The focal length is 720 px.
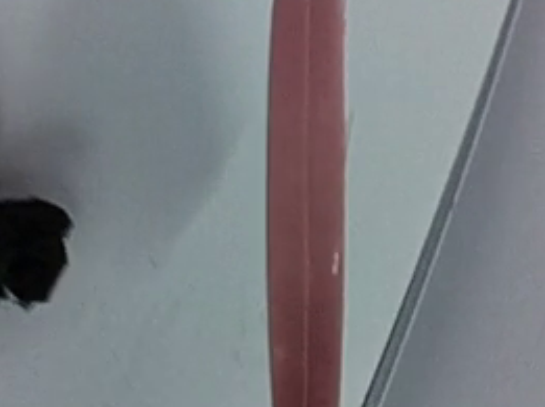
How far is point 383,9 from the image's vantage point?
1.167 ft

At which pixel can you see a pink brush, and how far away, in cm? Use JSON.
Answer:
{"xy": [307, 195], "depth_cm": 9.0}

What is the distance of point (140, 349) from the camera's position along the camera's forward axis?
280 millimetres

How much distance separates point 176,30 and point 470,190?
207 mm

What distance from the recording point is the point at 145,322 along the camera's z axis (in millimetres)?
281

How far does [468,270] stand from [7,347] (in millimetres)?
250

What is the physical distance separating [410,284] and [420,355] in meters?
0.040

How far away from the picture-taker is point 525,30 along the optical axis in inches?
16.92

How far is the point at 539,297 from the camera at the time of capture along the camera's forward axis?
13.88 inches

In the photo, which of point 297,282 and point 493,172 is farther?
point 493,172

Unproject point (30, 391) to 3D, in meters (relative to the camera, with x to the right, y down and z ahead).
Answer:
(-0.090, 0.069, 0.250)

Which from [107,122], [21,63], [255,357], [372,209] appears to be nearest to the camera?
[21,63]

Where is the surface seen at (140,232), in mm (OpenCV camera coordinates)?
(-51, 11, 276)

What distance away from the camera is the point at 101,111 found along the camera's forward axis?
26.2 cm

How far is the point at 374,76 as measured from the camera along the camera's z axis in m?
0.354

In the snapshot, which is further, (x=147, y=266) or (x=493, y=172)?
(x=493, y=172)

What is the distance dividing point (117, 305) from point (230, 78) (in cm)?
10.5

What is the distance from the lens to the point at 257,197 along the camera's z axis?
1.027 ft
